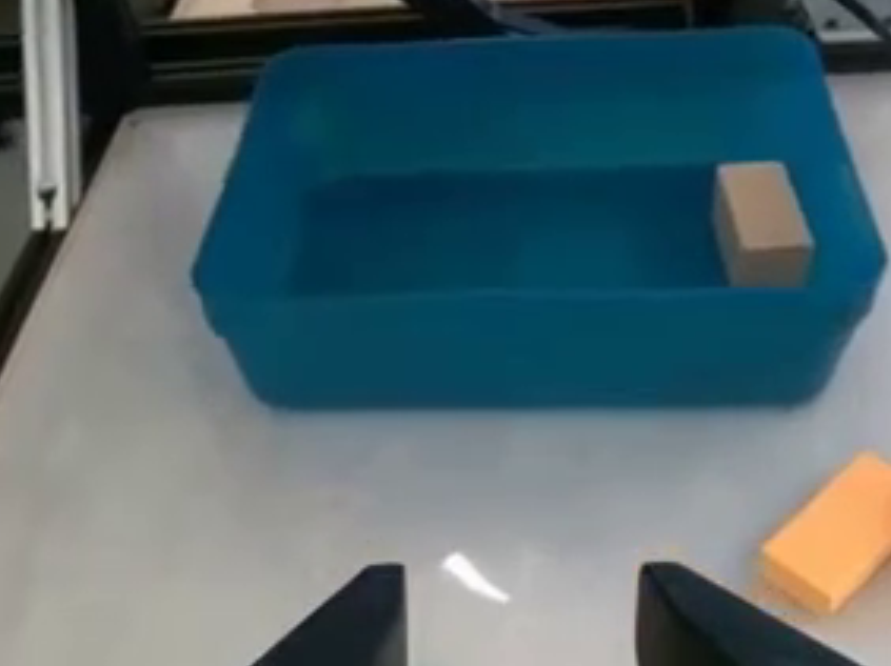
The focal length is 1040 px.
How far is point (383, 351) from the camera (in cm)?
37.3
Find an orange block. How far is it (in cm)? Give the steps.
Location: (823, 557)
Edges: (809, 501), (876, 568)
Size in pixels = √((876 − 809)² + (568 − 501)²) = 95 px
Actual size ≈ 3.1 cm
Depth = focal length × actual size ÷ size in pixels = 1040 × 3.1 ÷ 95 = 33.9 cm
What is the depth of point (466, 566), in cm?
36.8
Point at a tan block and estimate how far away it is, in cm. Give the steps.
Location: (759, 219)
Edges: (715, 224), (807, 224)
Size in pixels = 807 − 715 = 92 px
Actual size ≈ 3.8 cm
Depth = focal length × actual size ÷ size in pixels = 1040 × 3.8 ÷ 92 = 43.0 cm
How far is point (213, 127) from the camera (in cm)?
58.2
